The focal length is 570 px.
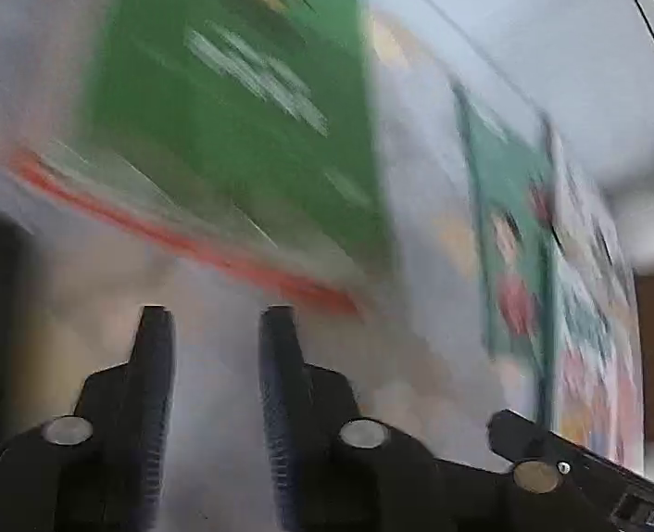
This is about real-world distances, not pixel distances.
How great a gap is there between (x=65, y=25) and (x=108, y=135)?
2.28 inches

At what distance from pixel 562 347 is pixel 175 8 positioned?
0.388 m

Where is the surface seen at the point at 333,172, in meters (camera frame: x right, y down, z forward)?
(0.004, -0.044, 0.270)

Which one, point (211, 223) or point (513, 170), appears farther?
point (513, 170)

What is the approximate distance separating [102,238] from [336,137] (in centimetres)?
13.5

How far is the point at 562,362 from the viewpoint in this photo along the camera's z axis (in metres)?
0.437

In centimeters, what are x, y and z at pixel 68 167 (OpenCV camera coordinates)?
(-8.6, -3.2, 17.3)

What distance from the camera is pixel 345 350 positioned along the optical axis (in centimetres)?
26.9

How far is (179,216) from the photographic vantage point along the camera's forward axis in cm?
20.3

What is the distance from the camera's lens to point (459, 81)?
1.528ft

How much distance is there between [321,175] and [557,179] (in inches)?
15.01

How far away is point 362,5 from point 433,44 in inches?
5.15

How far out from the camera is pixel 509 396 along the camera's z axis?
0.383 metres

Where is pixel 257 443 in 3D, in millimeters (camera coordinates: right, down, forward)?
(-25, 71, 220)

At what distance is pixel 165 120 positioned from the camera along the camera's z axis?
20.2cm

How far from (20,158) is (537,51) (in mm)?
524

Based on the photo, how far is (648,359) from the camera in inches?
30.41

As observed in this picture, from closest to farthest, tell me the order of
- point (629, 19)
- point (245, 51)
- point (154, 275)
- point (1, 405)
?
point (1, 405) → point (154, 275) → point (245, 51) → point (629, 19)

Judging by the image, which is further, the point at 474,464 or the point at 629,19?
the point at 629,19

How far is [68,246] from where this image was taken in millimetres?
178

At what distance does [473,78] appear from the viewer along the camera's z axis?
1.637 feet

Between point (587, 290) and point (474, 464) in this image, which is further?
point (587, 290)

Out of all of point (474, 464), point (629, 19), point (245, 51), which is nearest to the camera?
point (245, 51)
